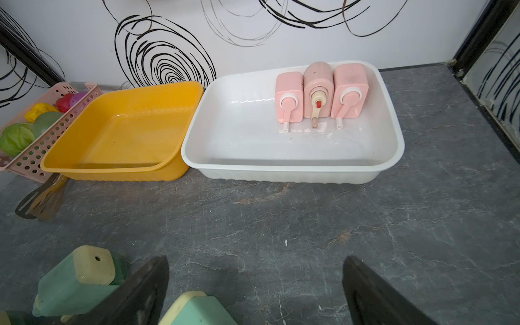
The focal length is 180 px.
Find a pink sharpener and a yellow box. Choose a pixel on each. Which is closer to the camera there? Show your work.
Pink sharpener: at (351, 83), depth ≈ 31.6 cm
Yellow box: at (122, 142), depth ≈ 49.1 cm
Comparison: 31.6 < 49.1
Closer to the camera: pink sharpener
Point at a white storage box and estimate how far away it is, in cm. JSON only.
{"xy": [237, 145], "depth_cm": 40.1}
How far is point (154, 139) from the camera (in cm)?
47.0
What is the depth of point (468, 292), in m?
0.21
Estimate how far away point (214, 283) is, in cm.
27.0
